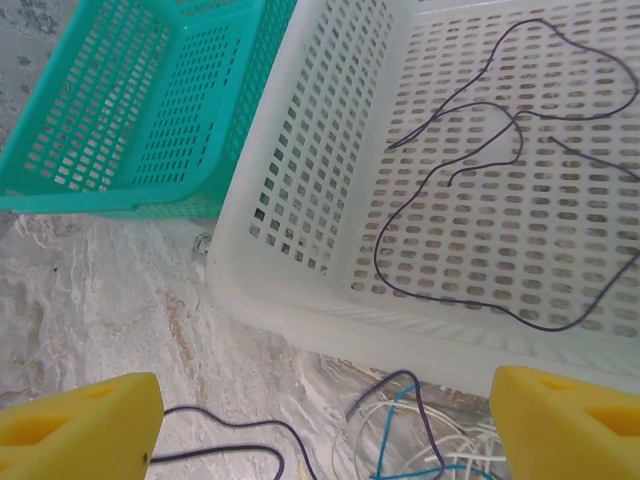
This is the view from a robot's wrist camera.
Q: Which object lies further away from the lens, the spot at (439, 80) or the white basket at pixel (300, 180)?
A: the spot at (439, 80)
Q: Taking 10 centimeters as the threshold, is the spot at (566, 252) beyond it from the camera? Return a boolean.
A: true
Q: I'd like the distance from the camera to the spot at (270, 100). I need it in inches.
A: 9.7 inches
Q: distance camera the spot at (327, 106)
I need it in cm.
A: 28.8 centimeters
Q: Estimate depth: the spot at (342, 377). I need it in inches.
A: 10.5 inches
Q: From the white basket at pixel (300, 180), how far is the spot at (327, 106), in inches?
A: 2.6 inches
